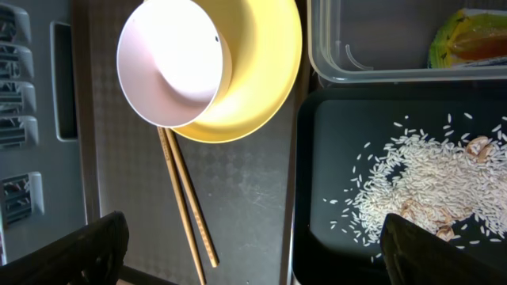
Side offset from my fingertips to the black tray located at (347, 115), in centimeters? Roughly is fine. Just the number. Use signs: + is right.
9
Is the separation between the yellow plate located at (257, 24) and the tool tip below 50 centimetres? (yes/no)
Yes.
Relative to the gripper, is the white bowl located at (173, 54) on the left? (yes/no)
Yes.
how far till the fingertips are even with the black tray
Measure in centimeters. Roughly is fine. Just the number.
15
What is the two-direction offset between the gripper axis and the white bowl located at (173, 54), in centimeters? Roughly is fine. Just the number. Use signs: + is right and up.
-9, 4
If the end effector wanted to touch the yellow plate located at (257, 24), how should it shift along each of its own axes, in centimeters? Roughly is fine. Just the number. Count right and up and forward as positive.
1, 7, 20
